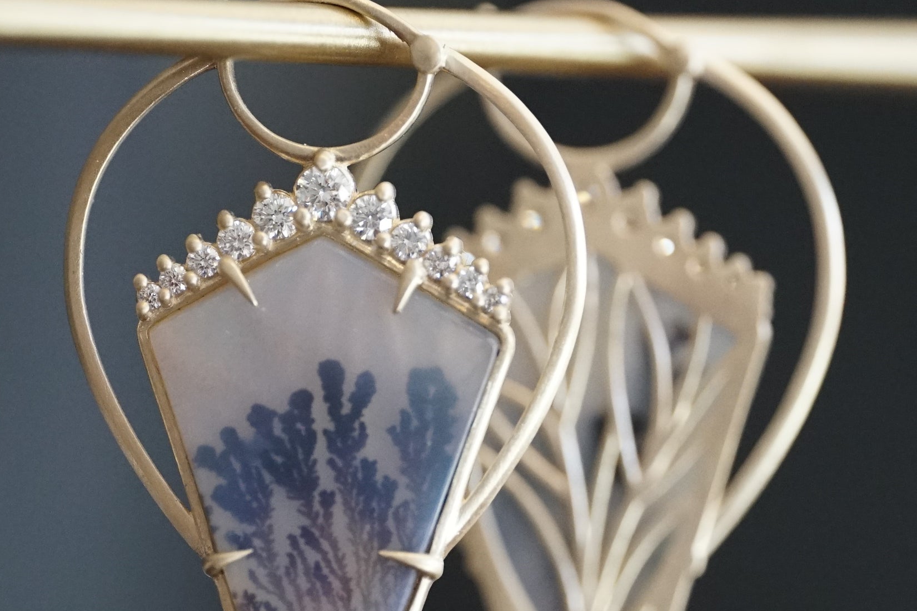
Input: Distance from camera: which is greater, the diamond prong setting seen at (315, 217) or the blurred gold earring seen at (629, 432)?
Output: The blurred gold earring.
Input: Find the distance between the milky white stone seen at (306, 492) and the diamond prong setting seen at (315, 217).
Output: 1.5 centimetres.
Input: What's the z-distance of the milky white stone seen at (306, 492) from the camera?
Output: 10.8 centimetres.
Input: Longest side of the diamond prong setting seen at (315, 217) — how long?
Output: 2.0 centimetres.
